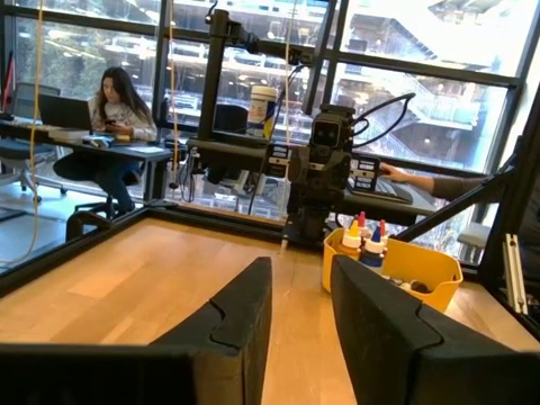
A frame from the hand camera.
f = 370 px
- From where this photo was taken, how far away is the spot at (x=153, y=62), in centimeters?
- 314.8 cm
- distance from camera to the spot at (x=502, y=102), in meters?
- 2.997 m
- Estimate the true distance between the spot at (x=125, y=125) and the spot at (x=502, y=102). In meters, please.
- 2.937 m
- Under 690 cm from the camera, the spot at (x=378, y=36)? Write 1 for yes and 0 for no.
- 1
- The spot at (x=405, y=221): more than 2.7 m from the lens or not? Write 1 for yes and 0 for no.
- 0
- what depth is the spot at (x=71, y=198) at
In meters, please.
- 3.421 m
